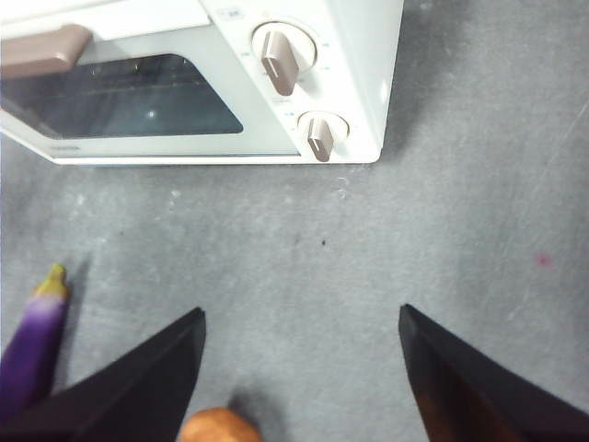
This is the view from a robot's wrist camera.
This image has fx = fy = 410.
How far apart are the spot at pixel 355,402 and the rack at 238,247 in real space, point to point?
can't see any rack
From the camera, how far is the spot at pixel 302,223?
35.8 cm
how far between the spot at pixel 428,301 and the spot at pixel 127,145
30.0 cm
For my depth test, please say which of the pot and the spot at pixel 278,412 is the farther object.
no pot in this image
